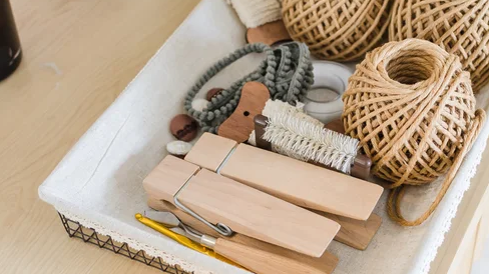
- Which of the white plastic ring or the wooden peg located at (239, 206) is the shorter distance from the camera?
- the wooden peg
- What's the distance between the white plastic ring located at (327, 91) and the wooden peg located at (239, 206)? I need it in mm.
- 167 millimeters
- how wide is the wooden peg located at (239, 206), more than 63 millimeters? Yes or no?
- no
